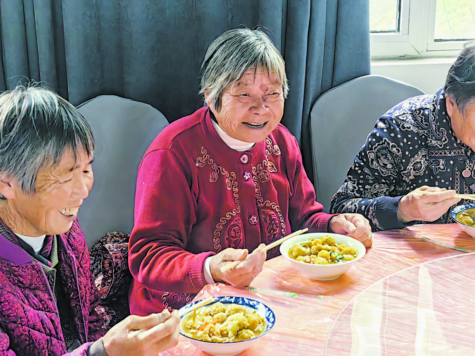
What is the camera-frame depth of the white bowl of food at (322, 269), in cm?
121.4
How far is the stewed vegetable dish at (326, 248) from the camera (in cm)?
121.8
